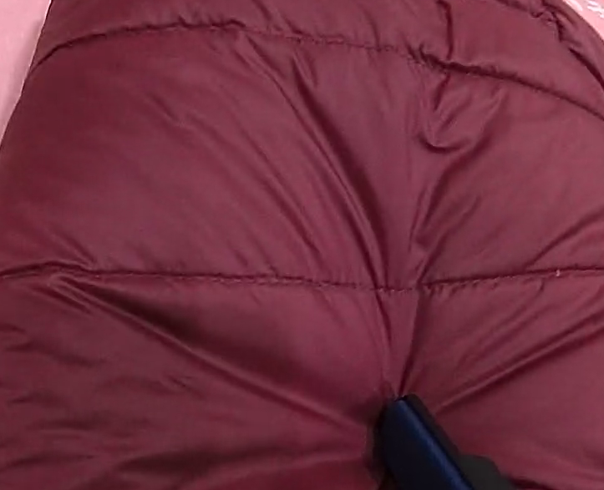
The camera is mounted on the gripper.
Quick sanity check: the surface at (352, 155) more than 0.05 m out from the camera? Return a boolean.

true

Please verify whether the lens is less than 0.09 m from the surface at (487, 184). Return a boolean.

false

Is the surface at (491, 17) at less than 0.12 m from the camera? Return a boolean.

false

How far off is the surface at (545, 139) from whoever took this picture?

0.144 m

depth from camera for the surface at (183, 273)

0.096 m

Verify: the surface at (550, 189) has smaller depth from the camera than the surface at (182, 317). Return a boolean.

false

